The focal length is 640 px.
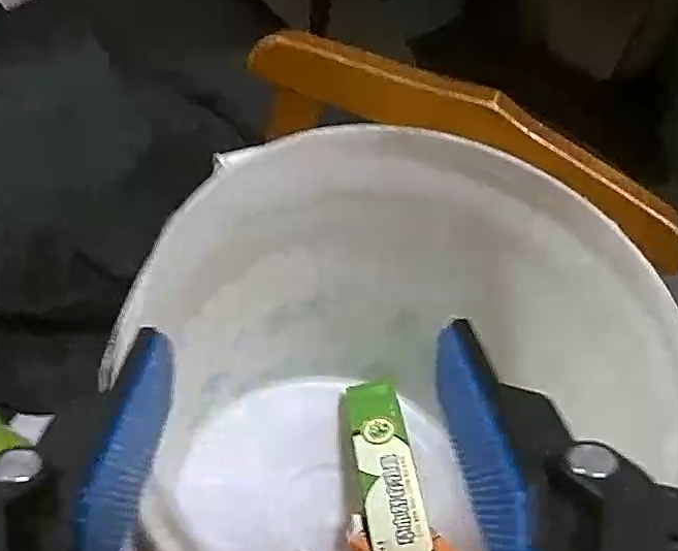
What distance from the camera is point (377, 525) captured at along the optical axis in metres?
0.355

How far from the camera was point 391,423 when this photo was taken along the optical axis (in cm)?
40.6

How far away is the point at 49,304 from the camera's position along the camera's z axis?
2.296ft

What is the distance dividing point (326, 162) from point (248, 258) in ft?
0.205

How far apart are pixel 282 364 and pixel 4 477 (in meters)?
0.346

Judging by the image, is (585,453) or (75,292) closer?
(585,453)

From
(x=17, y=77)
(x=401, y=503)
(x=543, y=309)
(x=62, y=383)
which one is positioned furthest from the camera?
(x=17, y=77)

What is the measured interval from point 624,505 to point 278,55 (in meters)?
0.328

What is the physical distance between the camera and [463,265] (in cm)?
34.8

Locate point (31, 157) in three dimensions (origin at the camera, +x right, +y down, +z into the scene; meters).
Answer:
(-0.396, -0.144, 0.735)

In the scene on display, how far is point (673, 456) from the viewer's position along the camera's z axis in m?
0.235

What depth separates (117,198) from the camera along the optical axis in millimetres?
740

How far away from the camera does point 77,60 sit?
2.646 feet

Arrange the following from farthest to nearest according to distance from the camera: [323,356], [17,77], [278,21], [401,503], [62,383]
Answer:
[278,21]
[17,77]
[62,383]
[323,356]
[401,503]

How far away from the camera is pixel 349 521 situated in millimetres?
372

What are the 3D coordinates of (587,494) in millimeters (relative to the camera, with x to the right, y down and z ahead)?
(32, 29, 73)

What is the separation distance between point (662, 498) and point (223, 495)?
33.1 centimetres

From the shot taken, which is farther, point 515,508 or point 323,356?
point 323,356

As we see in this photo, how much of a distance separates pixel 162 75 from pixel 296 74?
2.080 ft

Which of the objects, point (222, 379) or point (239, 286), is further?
point (222, 379)

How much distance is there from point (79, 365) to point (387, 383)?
1.478ft

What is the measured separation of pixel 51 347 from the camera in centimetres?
71.5

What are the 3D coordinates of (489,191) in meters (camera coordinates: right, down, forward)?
(0.078, -0.042, 0.317)
